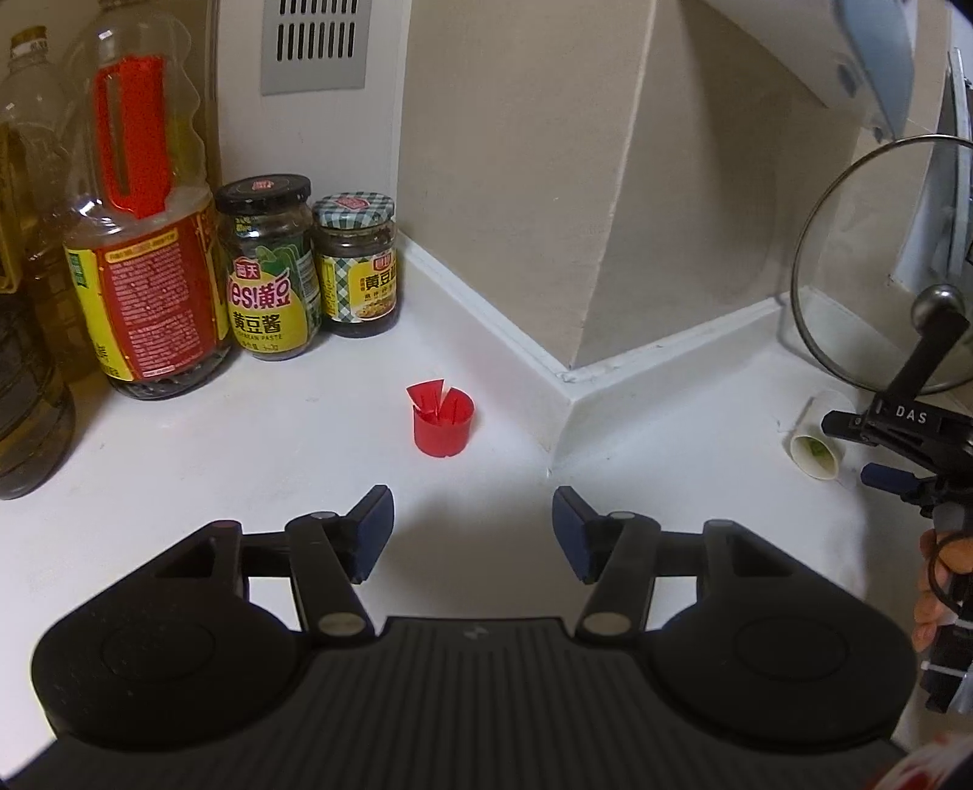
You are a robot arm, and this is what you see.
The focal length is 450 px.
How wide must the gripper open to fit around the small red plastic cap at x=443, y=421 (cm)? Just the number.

3.6

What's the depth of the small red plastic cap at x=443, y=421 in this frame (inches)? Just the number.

10.6

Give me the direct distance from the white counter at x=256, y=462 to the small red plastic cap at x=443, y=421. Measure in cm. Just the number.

11.4

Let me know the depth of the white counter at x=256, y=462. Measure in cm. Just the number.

23.7

